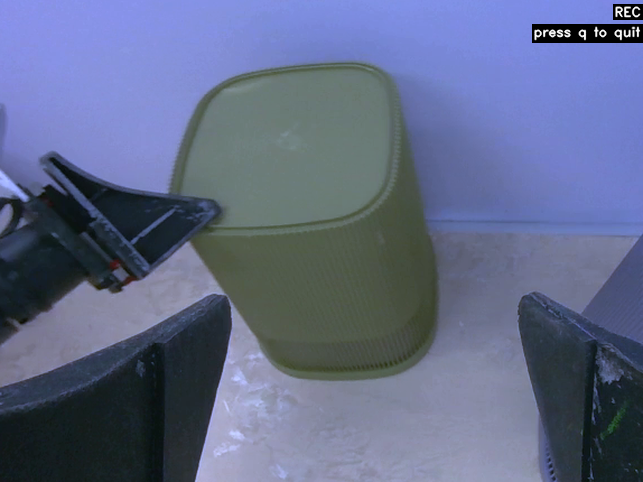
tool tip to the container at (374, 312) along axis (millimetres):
169
